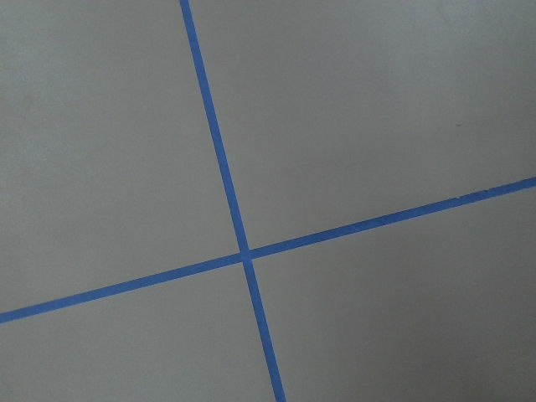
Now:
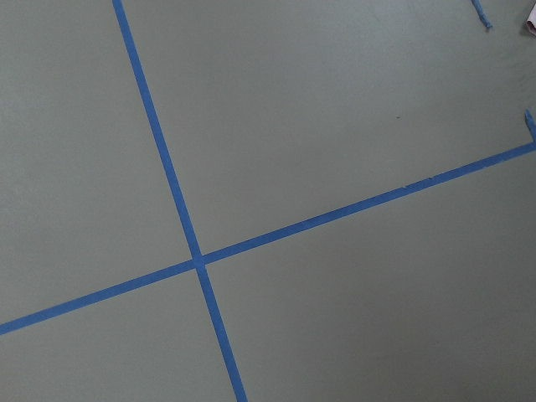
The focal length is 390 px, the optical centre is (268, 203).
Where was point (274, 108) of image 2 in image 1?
[331, 107]
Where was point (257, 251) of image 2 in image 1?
[304, 250]
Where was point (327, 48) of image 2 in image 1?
[390, 49]
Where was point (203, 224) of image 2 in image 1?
[253, 220]
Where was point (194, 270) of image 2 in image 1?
[241, 263]
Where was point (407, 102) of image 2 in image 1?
[469, 110]
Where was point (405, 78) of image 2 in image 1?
[469, 84]
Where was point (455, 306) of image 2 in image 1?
[499, 322]
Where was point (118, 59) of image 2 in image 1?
[179, 48]
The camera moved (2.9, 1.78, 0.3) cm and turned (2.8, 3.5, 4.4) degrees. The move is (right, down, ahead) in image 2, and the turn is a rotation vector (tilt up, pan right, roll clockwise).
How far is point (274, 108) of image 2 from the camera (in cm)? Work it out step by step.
In image 1: (331, 107)
Lens distortion: small
With the camera's turn undone = (331, 107) rotated by (-2.8, -3.5, -4.4) degrees = (300, 124)
Disparity in x = 300 − 274 = 26 px
Pixels from centre = 300 − 268 = 32 px
Depth = (focal length × move right − pixels from centre × move ahead) ÷ disparity = (390 × 2.9 − 32 × 0.3) ÷ 26 = (1131 − 9.6) ÷ 26 = 1121.4 ÷ 26 = 43.1 cm
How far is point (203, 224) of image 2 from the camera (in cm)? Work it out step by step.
In image 1: (253, 220)
Lens distortion: small
With the camera's turn undone = (253, 220) rotated by (-2.8, -3.5, -4.4) degrees = (231, 241)
Disparity in x = 231 − 203 = 28 px
Pixels from centre = 231 − 268 = -37 px
Depth = (focal length × move right − pixels from centre × move ahead) ÷ disparity = (390 × 2.9 − (-37) × 0.3) ÷ 28 = (1131 − (-11.1)) ÷ 28 = 1142.1 ÷ 28 = 40.8 cm
